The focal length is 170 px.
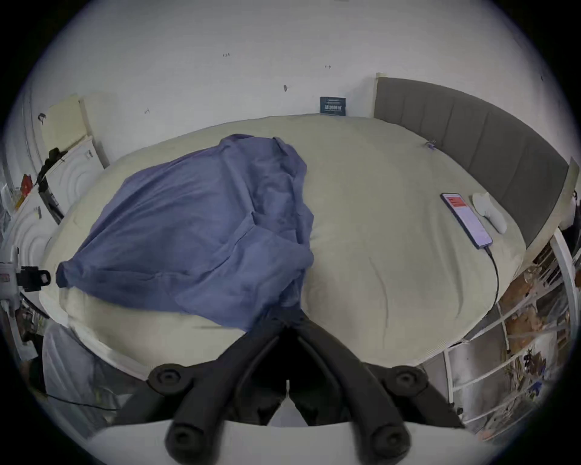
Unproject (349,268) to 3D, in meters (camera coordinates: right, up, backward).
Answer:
(0.074, -0.044, -0.204)

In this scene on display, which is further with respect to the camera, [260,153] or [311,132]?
[311,132]

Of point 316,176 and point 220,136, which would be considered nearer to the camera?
point 316,176

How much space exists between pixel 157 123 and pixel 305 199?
4.303 feet

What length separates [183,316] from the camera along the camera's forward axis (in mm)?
167

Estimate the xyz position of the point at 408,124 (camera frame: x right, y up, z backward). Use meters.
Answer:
(0.573, 0.527, -0.592)

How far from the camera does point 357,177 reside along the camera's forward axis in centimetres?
33.2

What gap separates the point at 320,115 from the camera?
0.86m

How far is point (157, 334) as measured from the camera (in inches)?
5.99

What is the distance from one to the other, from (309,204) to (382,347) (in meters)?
0.23

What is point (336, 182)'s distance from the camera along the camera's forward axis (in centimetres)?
32.1

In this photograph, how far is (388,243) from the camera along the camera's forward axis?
0.22m

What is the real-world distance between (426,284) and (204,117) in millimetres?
1325

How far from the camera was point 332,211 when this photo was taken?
26.7cm

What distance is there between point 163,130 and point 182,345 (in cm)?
136.4

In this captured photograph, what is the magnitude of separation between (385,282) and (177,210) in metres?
0.34

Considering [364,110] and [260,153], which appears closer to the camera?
[260,153]

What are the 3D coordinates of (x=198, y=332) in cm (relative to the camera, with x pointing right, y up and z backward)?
(-10.8, -11.6, -16.1)

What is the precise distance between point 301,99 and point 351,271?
1130 millimetres

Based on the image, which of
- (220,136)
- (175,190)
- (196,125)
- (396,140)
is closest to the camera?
(175,190)

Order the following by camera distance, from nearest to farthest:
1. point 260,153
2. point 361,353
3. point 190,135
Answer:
point 361,353, point 260,153, point 190,135

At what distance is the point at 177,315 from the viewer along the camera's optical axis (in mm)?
167

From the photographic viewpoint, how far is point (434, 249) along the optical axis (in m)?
0.21
